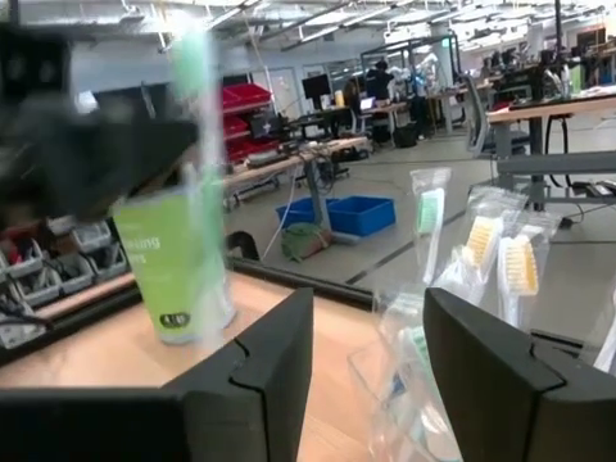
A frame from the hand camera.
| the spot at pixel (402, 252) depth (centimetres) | 283 |
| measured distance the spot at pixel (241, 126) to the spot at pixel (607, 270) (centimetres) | 419 |
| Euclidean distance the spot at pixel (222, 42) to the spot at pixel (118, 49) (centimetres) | 129 |
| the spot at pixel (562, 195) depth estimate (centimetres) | 268 |
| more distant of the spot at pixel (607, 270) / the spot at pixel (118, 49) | spot at pixel (118, 49) |
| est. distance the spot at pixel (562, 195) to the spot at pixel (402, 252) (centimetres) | 113 |
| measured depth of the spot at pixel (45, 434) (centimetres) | 4 |
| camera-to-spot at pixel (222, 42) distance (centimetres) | 544 |
